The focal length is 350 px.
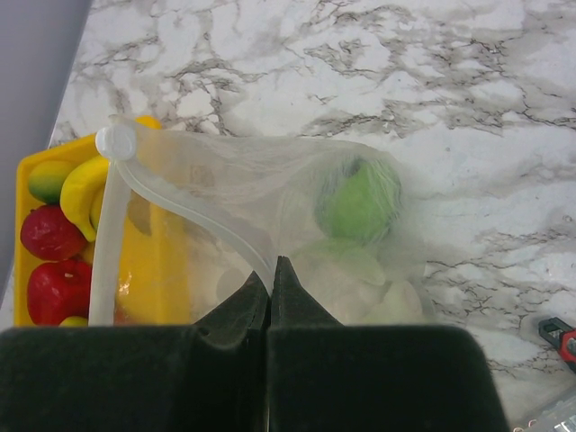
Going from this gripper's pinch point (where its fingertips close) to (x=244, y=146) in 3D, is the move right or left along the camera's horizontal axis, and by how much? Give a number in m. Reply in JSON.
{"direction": "left", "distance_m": 0.048}

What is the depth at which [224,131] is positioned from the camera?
0.438m

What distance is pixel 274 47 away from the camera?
42.6 cm

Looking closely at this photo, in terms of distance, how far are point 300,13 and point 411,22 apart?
132 millimetres

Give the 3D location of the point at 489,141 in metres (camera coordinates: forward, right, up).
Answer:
(0.325, 0.185, 0.071)

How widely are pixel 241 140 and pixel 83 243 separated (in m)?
0.265

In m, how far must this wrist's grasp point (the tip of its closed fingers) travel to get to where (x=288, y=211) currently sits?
0.190

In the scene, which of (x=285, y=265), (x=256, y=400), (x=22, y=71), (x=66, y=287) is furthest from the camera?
(x=22, y=71)

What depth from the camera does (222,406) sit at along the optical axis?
1.99 inches

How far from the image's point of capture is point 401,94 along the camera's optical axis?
36.1 cm

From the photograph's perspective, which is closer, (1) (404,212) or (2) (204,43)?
(1) (404,212)

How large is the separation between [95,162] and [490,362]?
46.4 centimetres

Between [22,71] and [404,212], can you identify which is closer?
[404,212]

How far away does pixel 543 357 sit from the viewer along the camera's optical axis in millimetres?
290

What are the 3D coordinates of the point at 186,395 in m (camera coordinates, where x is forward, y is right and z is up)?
(0.034, -0.010, -0.017)

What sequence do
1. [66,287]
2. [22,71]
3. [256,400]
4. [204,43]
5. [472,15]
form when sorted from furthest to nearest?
1. [22,71]
2. [204,43]
3. [66,287]
4. [472,15]
5. [256,400]

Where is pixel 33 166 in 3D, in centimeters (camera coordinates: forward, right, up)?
(47.5, -34.9, 7.1)

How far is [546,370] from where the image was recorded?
288 millimetres

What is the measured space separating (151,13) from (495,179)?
1.672 feet

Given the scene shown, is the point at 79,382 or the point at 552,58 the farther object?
the point at 552,58

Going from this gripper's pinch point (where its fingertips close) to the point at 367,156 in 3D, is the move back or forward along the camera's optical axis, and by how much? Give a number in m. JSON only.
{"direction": "forward", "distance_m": 0.191}

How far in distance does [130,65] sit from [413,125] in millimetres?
415

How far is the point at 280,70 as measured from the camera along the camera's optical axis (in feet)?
1.374

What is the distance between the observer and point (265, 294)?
10.0 centimetres

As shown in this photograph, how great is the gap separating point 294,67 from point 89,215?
328mm

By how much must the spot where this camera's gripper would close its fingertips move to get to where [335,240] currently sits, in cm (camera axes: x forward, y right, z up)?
(17.4, 4.7, -0.1)

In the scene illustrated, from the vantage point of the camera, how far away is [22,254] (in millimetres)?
466
